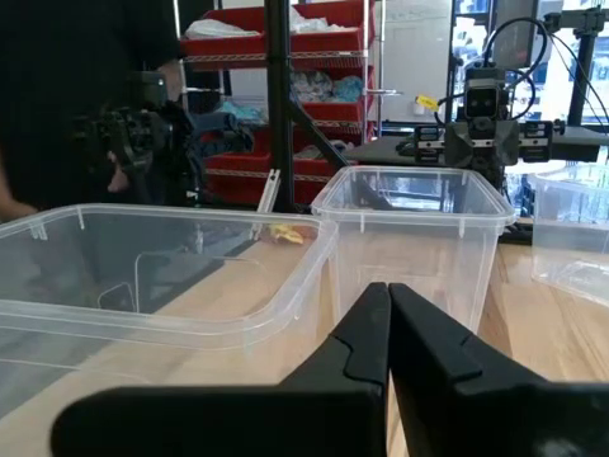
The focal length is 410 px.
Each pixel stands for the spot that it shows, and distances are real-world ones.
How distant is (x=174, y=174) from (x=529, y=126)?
690mm

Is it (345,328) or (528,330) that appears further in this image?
(528,330)

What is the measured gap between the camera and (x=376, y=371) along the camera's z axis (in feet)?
0.200

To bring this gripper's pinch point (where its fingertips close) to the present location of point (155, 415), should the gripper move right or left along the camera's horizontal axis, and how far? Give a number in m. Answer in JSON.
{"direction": "left", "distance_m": 0.036}

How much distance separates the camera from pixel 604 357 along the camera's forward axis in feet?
1.247

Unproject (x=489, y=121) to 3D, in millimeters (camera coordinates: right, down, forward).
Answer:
(255, -148, 543)

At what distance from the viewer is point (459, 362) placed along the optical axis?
0.062 m

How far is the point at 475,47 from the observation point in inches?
107.87

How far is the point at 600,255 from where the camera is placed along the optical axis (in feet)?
1.526

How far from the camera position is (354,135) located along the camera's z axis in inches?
96.88

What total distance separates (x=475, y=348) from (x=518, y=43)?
125.2 cm

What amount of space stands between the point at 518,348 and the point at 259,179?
7.868ft

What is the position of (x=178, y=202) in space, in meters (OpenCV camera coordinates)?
(-0.269, -0.056, 0.932)

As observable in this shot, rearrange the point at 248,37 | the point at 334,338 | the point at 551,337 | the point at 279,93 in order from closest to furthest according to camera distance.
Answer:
the point at 334,338, the point at 551,337, the point at 279,93, the point at 248,37

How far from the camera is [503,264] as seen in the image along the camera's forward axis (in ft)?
2.007

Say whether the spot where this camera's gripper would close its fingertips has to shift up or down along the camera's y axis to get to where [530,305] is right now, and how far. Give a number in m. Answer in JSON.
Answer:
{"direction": "down", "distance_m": 0.078}

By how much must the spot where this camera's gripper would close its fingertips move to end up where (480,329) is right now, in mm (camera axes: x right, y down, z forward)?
(172, 94, 333)

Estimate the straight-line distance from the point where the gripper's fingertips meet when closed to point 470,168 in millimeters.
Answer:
496

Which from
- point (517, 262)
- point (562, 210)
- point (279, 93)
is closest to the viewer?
point (562, 210)

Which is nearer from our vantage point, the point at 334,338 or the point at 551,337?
the point at 334,338

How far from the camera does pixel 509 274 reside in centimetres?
57.4

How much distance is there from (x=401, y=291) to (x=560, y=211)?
0.495m

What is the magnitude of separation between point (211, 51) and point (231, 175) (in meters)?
0.755

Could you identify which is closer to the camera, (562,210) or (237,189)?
(562,210)

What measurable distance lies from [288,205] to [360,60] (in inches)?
69.26

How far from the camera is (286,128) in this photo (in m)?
0.787

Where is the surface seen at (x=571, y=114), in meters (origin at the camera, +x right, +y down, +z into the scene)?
(0.985, -0.420, 1.412)
